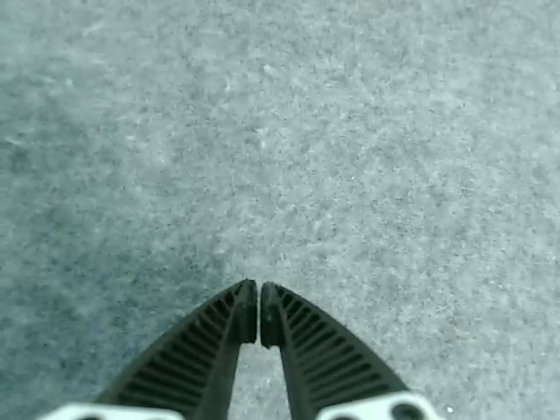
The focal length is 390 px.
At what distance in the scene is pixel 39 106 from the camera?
0.170 metres

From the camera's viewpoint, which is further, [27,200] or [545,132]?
[545,132]

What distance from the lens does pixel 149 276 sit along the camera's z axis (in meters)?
0.155

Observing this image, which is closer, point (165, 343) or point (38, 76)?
point (165, 343)

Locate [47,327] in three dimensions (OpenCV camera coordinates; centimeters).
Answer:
(-8.8, 4.3, 14.5)

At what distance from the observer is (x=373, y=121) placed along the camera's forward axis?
0.629 ft

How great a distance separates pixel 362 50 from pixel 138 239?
14.5 centimetres

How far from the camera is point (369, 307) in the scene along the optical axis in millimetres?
163

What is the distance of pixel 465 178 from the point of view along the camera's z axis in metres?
0.187

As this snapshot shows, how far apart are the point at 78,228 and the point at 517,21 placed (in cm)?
25.6

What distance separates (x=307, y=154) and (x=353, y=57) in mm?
63

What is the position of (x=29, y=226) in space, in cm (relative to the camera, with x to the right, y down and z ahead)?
(-10.2, 0.6, 15.5)

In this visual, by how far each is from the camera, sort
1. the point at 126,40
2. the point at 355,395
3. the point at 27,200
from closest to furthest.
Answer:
the point at 355,395 → the point at 27,200 → the point at 126,40

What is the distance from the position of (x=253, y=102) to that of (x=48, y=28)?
0.332 ft

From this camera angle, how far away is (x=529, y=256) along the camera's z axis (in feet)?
0.585

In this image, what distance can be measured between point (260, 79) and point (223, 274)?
96 mm

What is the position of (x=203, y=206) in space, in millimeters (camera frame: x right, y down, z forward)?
(-36, -2, 166)

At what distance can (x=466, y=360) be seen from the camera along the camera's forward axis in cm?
16.1

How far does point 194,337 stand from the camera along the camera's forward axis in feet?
0.324

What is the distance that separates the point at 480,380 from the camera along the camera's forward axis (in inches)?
6.29

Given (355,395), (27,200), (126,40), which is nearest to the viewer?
(355,395)

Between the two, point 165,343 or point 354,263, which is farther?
point 354,263

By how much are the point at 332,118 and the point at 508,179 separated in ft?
0.294
